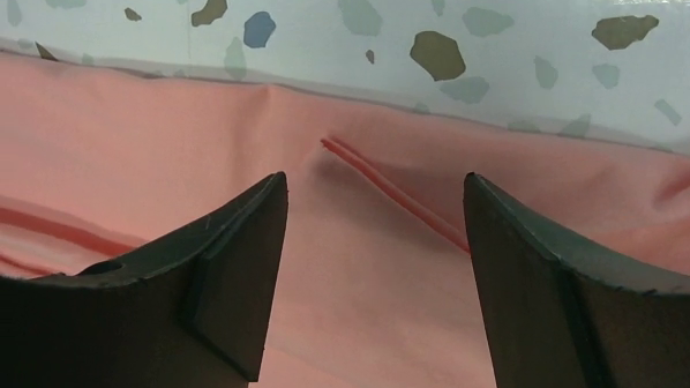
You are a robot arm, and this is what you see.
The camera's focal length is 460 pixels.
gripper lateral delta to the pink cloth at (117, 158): left: 12 cm
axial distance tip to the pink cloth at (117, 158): 4 cm
